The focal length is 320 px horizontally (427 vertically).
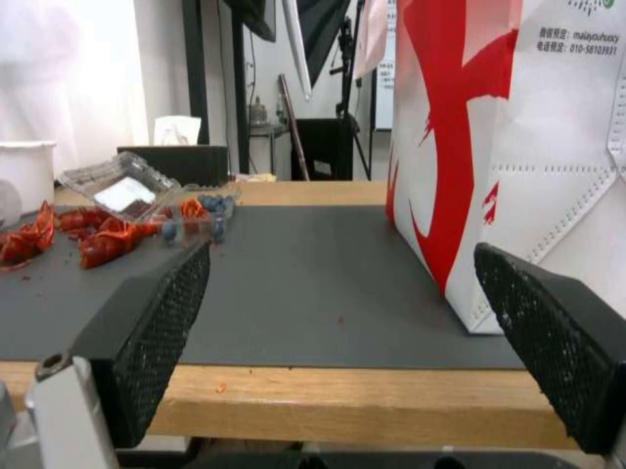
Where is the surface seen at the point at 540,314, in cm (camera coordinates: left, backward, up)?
(-6.2, -8.5, -1.7)

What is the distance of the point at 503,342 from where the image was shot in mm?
238

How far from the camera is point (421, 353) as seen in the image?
23.2 cm

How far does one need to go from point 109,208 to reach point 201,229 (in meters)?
0.118

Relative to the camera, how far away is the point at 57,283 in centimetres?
33.5

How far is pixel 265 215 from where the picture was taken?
0.558 m

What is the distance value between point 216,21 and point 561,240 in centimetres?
120.9

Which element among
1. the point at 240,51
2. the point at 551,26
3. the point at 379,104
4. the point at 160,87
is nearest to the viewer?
the point at 551,26

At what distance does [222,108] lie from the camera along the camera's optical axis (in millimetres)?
1181

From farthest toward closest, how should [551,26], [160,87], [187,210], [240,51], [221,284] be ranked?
1. [240,51]
2. [160,87]
3. [187,210]
4. [221,284]
5. [551,26]

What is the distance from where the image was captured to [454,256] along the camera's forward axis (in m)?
0.263

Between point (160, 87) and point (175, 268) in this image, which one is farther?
point (160, 87)

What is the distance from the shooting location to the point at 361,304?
0.293 meters

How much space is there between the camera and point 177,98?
0.974 metres

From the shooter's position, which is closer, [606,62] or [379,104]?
[606,62]

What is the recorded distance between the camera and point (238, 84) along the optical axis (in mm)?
1371

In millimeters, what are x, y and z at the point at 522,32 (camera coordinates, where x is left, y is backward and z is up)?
(-135, -202, 97)

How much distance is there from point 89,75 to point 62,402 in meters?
0.923

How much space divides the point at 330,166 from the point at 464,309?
8.094ft

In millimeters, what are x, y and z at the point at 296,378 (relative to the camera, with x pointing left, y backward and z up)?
(12, -215, -74)

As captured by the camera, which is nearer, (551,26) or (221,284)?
(551,26)

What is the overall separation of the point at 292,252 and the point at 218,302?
12.6 cm

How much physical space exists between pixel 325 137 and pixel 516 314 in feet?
8.669
